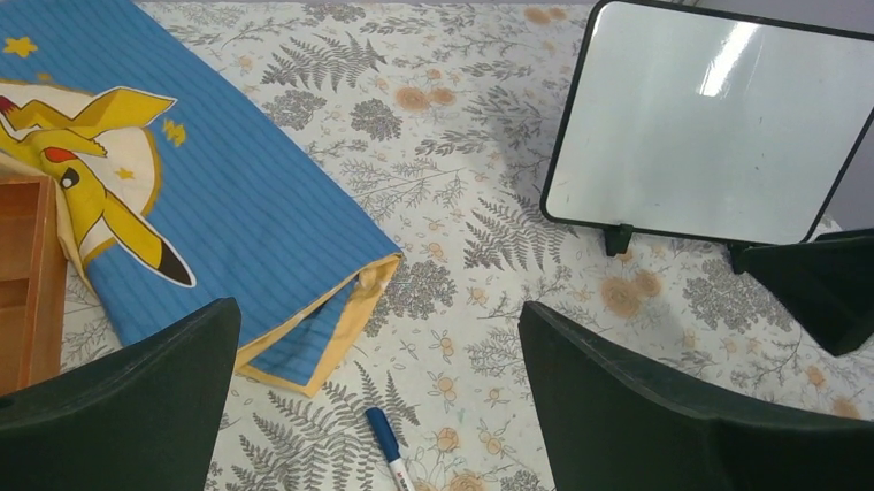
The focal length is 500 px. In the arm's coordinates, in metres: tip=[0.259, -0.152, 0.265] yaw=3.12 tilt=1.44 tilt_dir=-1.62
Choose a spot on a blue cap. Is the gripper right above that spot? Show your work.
Blue cap: at (374, 413)
Going straight down, the gripper lands at: (318, 457)
Error right in the image ≈ 0.039 m
Error up in the image ≈ 0.031 m
Image right, in the arm's axes = (cos(yaw), sin(yaw)) = (cos(3.12), sin(3.12)) = (-1.000, 0.022)
Image up, in the arm's axes = (-sin(yaw), cos(yaw)) = (-0.022, -1.000)
Move = error right · image right + error up · image up = 0.039 · (-1.000, 0.022) + 0.031 · (-0.022, -1.000) = (-0.040, -0.030) m
Goal = tip + move = (0.259, -0.152) + (-0.040, -0.030) = (0.219, -0.182) m
Distance to move = √((-0.040)² + (-0.030)²) = 0.050 m
Lined up (within 0.02 m)? 0.050 ≥ 0.02, so no
